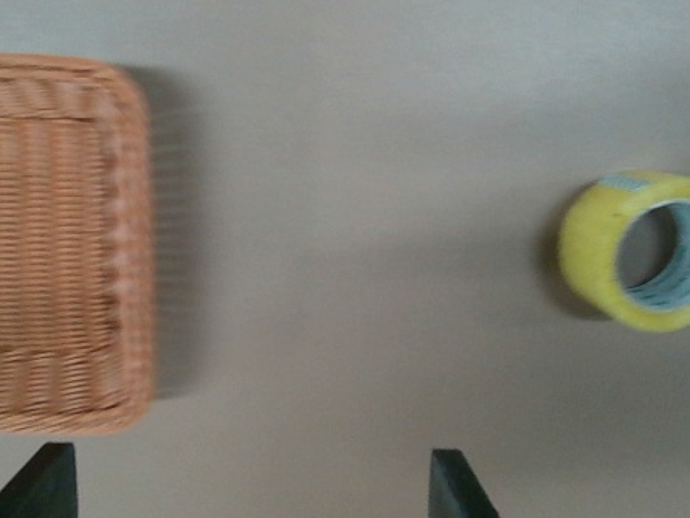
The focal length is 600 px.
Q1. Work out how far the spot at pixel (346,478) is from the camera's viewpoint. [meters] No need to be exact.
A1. 0.49 meters

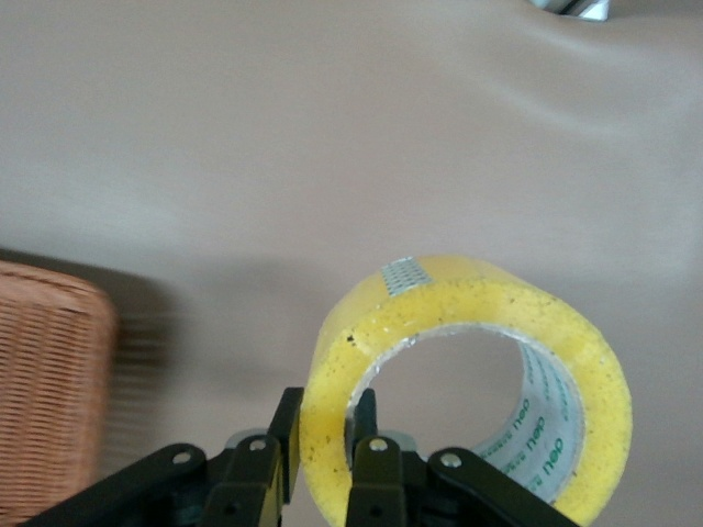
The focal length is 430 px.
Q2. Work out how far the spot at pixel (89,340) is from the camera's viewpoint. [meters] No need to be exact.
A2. 0.35 meters

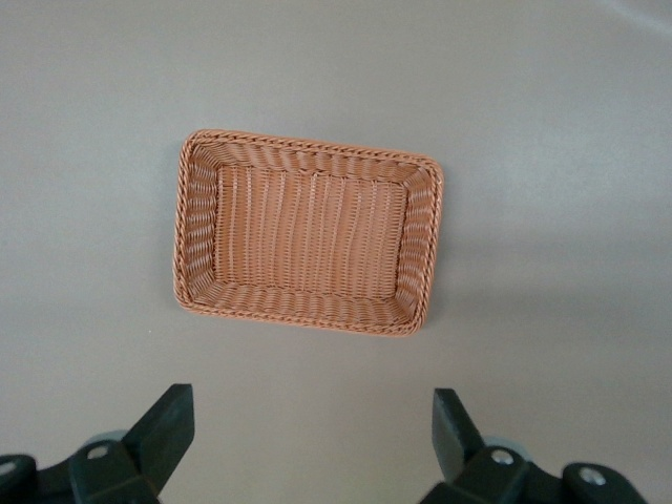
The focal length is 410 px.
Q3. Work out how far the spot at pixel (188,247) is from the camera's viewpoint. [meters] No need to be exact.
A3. 0.55 meters

